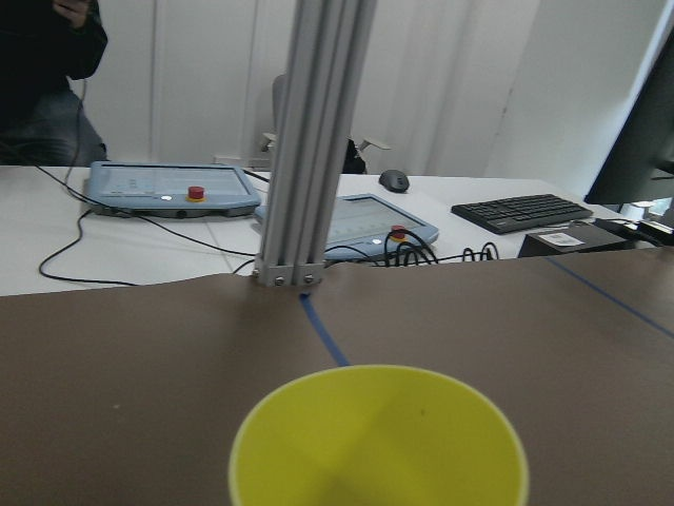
Relative to the camera, the spot at pixel (560, 383) sits at a depth of 17.0 inches.
The spot at pixel (200, 38) lies at roughly 82.1 inches from the camera.
The additional distance from the camera to the spot at pixel (159, 234), beyond the spot at pixel (276, 240), is 12.9 inches.
Going straight from the spot at pixel (276, 240) to the spot at pixel (560, 383) covers 11.3 inches.
In this photo, of the spot at pixel (144, 210) and the spot at pixel (555, 228), the one closer to the camera is the spot at pixel (144, 210).
The distance from the camera to the spot at pixel (106, 478) is 10.9 inches.
distance from the spot at pixel (159, 234) to the spot at pixel (555, 228) is roughly 35.2 inches
